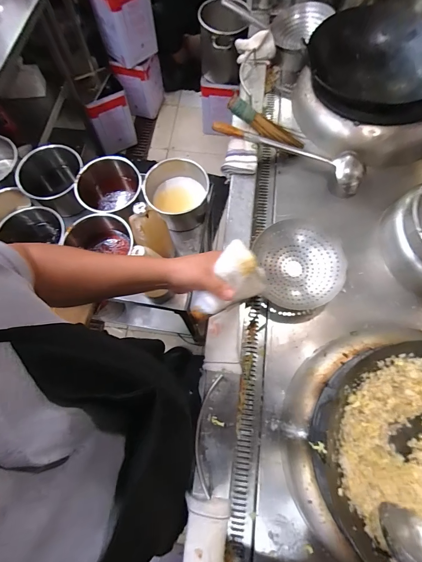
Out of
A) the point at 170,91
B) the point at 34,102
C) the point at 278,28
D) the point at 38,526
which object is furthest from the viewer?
the point at 170,91

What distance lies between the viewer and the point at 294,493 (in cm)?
64.6

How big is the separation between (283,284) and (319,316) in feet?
0.446

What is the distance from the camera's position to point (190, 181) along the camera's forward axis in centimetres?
85.6

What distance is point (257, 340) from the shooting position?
2.682 feet

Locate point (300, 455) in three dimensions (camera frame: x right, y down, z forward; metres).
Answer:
(0.201, 0.393, 0.653)

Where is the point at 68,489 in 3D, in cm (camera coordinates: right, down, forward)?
(-10.8, 15.8, 22.0)

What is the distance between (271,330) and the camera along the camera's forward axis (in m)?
0.829

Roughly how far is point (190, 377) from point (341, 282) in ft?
3.059

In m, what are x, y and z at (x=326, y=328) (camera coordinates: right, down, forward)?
(0.323, 0.134, 0.814)

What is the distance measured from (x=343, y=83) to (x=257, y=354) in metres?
1.037

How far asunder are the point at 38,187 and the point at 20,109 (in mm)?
805

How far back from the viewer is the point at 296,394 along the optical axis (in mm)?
727

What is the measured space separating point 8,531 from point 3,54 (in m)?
1.529

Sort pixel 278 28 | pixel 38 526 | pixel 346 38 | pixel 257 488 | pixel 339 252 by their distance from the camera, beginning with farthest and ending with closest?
pixel 278 28 → pixel 346 38 → pixel 339 252 → pixel 257 488 → pixel 38 526

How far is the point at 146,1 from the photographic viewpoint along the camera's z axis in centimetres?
142.4

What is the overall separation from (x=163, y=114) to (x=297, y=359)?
6.467ft

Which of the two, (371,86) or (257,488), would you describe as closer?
(257,488)

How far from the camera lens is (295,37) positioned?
3.941ft

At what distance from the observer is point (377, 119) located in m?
0.925

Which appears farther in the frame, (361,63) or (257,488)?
(361,63)

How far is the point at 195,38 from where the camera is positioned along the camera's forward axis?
192.5 cm

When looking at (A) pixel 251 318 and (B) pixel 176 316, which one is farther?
(B) pixel 176 316
